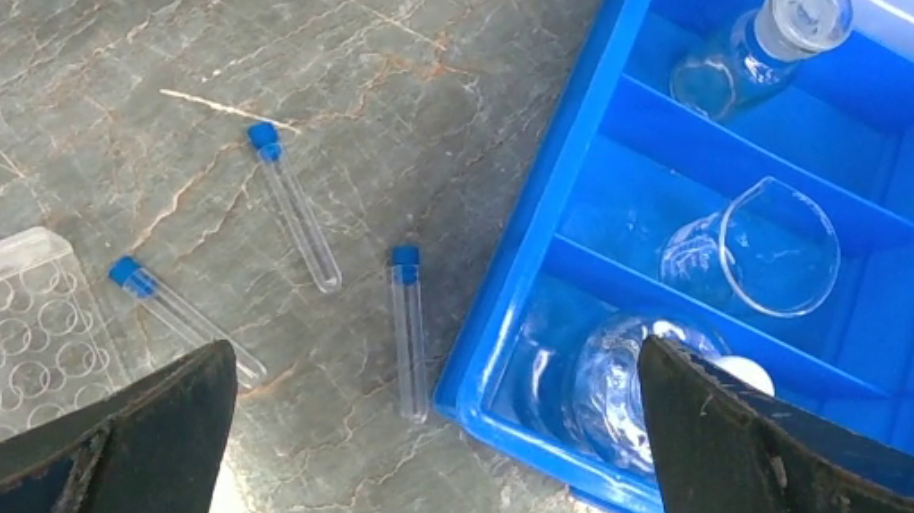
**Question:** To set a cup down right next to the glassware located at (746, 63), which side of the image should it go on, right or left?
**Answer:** right

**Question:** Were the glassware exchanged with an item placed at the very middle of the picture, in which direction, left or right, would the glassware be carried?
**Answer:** left

